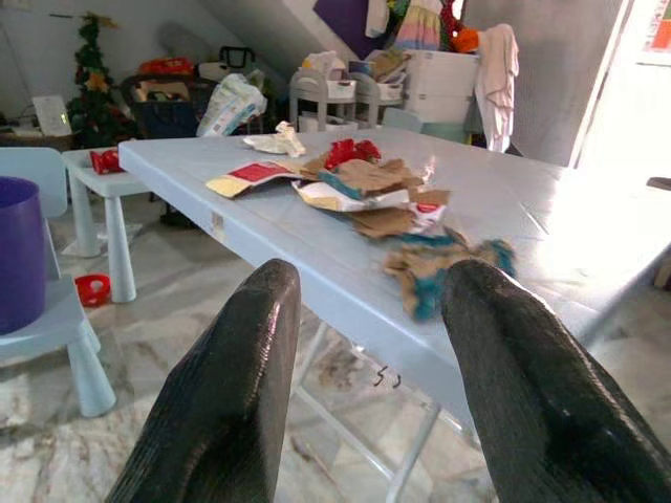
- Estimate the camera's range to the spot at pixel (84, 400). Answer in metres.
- approximately 1.095 m
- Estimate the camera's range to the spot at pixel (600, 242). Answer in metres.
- approximately 0.515 m
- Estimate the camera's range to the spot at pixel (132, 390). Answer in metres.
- approximately 1.209 m
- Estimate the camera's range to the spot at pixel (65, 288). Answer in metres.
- approximately 1.139 m
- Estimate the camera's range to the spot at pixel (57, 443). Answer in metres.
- approximately 1.042 m
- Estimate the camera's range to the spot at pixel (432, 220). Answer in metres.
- approximately 0.474 m
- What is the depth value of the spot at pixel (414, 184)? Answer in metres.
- approximately 0.567 m
